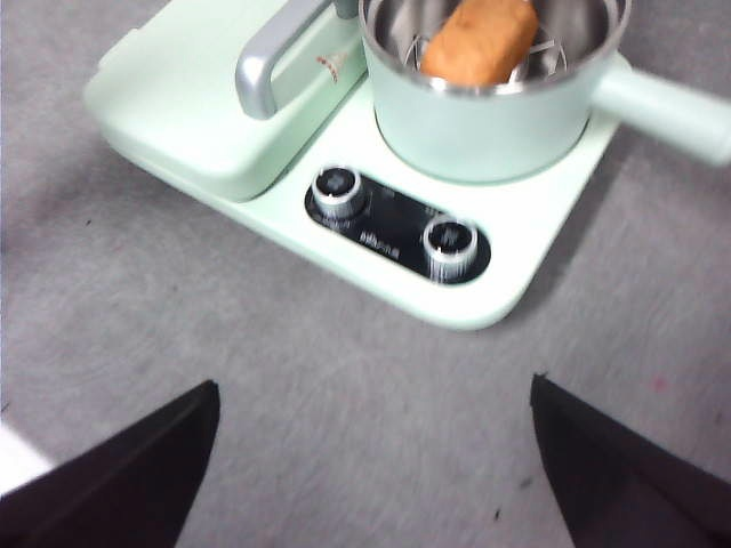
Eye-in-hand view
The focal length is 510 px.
Query: What is the distance between the camera and the desk at pixel (286, 377)?
(A) 94.0 centimeters (B) 36.1 centimeters (C) 58.3 centimeters
Result: (B)
Query: Find the depth of the point at (632, 63).
(A) 45.4 centimeters (B) 29.2 centimeters
Result: (A)
Query: What's the depth of the point at (168, 35) in this frame?
(A) 19.6 centimeters (B) 39.9 centimeters
Result: (B)
Query: How far off is the point at (603, 175) from whoever took this picture?
(A) 20.0 centimeters (B) 40.7 centimeters (C) 4.8 centimeters (D) 9.8 centimeters
Result: (B)
Query: Less than 17 centimeters from the camera: is that where the point at (559, 408) is?
(A) No (B) Yes
Result: (B)
Query: What's the z-distance of the point at (99, 377) from the camera?
(A) 37.6 centimeters (B) 55.6 centimeters (C) 25.4 centimeters
Result: (A)
Query: Which is the far one, the point at (571, 442) or the point at (621, 179)?
(A) the point at (621, 179) (B) the point at (571, 442)
Result: (A)
